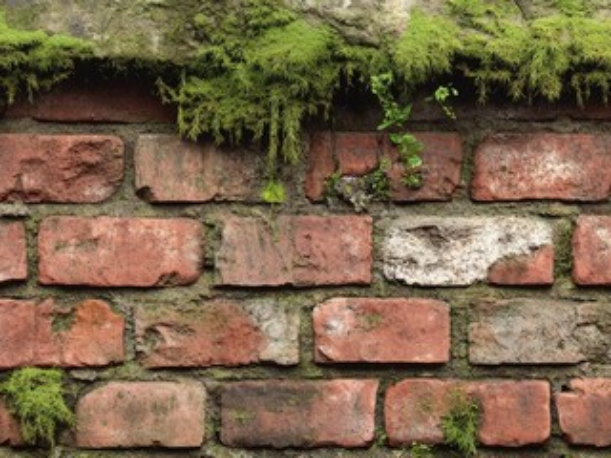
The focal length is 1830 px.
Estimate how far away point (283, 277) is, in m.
2.29
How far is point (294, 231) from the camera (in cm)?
229.7
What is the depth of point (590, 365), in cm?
232.0
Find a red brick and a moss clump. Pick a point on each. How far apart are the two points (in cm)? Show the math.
Red brick: at (37, 168), depth: about 228.7 cm
Moss clump: at (37, 403), depth: about 226.3 cm
Difference in the image plane: about 29.1 cm
Depth difference = 228.7 - 226.3 = 2.4 cm
Total distance = sqrt(difference in the image plane^2 + depth difference^2) = sqrt(29.1^2 + 2.4^2) = 29.2 cm
